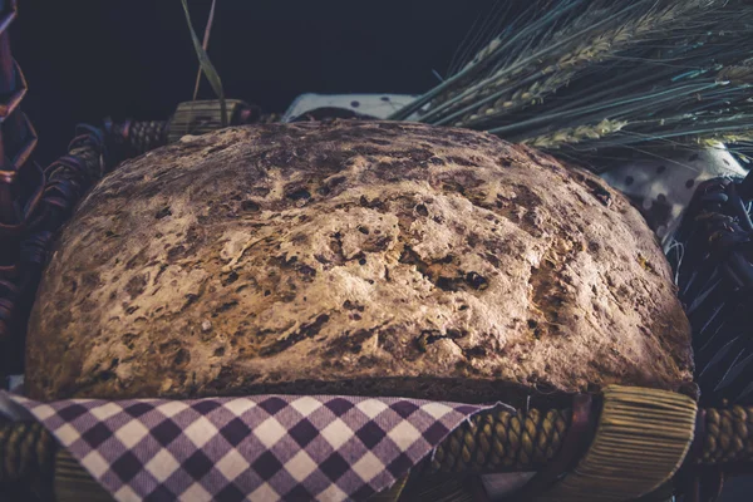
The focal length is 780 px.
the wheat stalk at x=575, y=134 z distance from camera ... 39.9 centimetres
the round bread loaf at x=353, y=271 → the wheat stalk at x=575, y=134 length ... 16.3 centimetres
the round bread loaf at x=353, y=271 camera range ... 30.0 centimetres
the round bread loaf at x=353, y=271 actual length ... 24.6 centimetres
